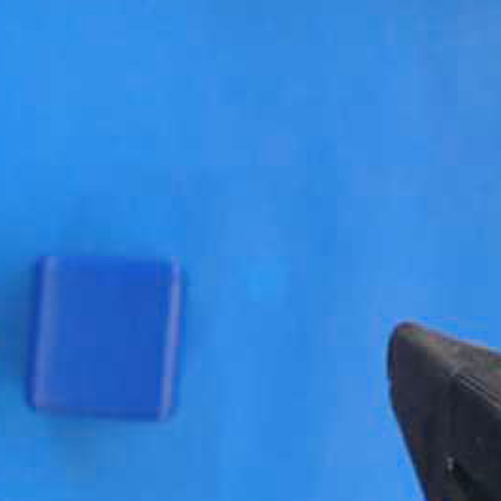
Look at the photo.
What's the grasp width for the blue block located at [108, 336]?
3.7 centimetres

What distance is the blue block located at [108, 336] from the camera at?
29.9 centimetres

